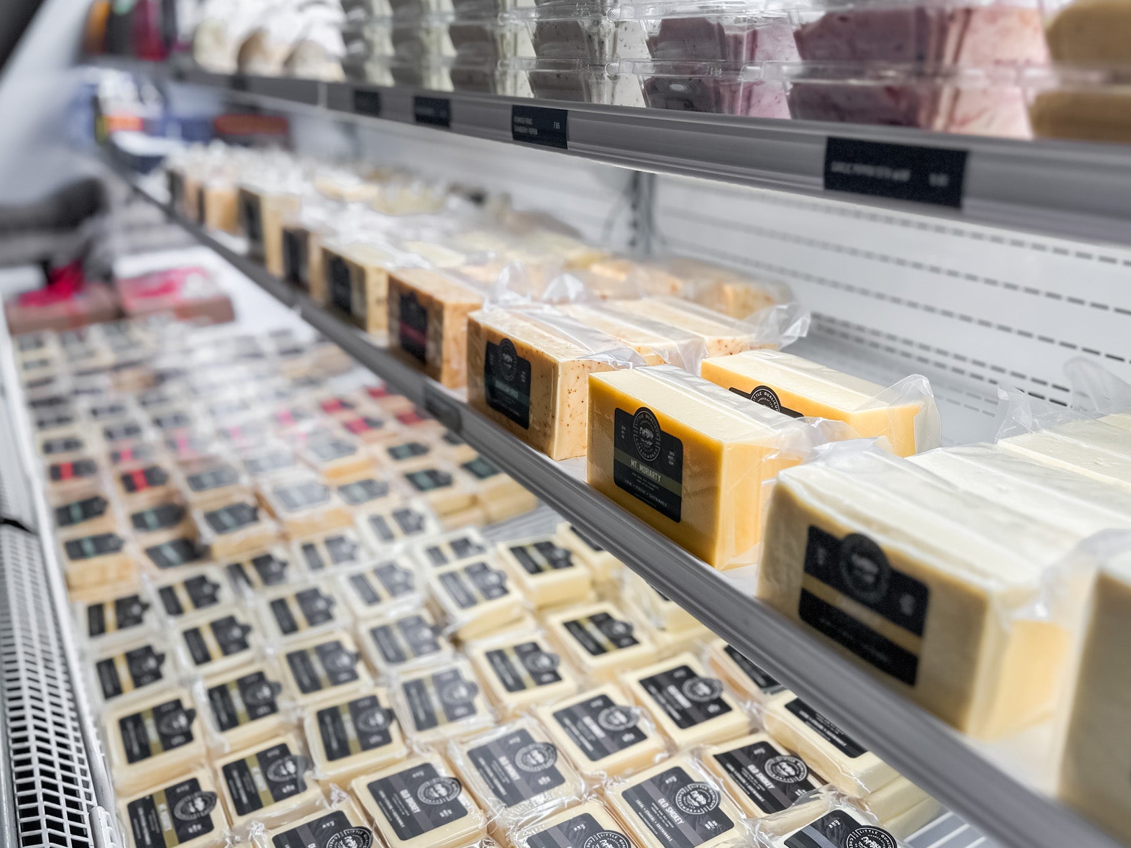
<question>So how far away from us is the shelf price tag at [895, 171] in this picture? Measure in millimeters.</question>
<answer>540</answer>
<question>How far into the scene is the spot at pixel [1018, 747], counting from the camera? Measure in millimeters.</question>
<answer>521</answer>
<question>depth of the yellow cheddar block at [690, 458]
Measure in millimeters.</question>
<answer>664</answer>
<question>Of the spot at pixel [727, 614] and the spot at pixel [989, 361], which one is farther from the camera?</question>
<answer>spot at pixel [989, 361]</answer>
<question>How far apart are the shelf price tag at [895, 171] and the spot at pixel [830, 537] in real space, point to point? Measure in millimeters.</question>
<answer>170</answer>
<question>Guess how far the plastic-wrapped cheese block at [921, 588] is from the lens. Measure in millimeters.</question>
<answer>533</answer>
